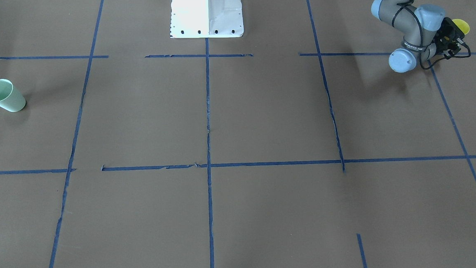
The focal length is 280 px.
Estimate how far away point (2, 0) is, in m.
1.063
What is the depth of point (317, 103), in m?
0.939
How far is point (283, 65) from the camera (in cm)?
100.2
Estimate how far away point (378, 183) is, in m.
0.840
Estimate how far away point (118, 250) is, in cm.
73.2
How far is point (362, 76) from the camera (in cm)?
99.0
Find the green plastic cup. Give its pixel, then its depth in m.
(1, 92), 0.850 m
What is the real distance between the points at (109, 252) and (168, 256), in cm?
15.0
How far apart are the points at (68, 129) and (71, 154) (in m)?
0.082
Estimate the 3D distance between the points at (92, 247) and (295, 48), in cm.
89.0
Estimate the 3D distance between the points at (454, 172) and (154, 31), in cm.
107.9
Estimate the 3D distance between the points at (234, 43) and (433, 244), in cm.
85.9
